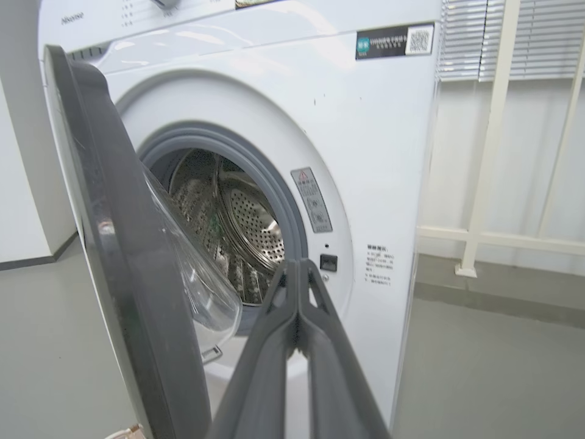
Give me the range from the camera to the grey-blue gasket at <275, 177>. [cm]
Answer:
37.8 centimeters
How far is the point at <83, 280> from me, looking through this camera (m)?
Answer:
1.358 meters
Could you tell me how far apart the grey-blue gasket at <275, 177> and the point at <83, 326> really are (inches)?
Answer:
41.6 inches
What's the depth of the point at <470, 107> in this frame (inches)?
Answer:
42.6 inches
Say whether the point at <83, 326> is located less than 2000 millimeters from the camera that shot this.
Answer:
yes
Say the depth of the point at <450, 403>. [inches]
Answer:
26.9 inches
